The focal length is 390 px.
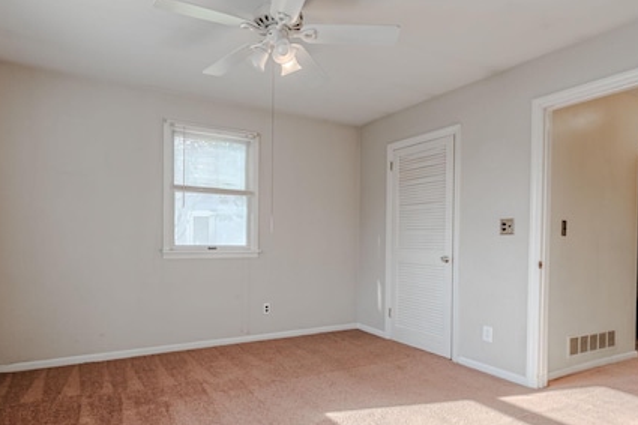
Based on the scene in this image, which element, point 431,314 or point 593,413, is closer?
point 593,413

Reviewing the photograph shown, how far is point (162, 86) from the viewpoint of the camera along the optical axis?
11.5 feet

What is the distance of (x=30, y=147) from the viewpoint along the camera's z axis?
3011 mm

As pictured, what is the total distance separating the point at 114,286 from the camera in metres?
3.31

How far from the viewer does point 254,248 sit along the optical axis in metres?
4.14

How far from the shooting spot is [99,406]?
232 centimetres

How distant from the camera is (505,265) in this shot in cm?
334

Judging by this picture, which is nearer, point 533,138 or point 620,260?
point 533,138

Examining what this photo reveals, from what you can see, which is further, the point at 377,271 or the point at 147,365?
the point at 377,271

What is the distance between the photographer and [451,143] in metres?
3.87

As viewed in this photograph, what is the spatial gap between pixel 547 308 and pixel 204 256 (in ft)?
9.73

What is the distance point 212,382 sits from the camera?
283cm

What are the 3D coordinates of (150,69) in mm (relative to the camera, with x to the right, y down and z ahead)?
(-1397, -1160, 3150)

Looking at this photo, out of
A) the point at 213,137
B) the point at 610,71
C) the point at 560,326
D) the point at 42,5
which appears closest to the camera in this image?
the point at 42,5

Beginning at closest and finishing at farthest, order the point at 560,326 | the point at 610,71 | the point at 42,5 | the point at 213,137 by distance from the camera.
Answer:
1. the point at 42,5
2. the point at 610,71
3. the point at 560,326
4. the point at 213,137

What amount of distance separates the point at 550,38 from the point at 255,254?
3.01m

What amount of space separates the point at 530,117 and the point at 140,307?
365 centimetres

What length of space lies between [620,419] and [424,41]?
273cm

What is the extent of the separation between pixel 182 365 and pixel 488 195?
300 centimetres

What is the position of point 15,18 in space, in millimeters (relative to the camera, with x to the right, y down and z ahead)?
(-1943, -1231, 2371)

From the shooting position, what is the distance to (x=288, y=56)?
7.61 feet

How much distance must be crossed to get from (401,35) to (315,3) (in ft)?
2.34

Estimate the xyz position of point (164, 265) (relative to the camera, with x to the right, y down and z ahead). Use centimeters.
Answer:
(-151, 51, 358)
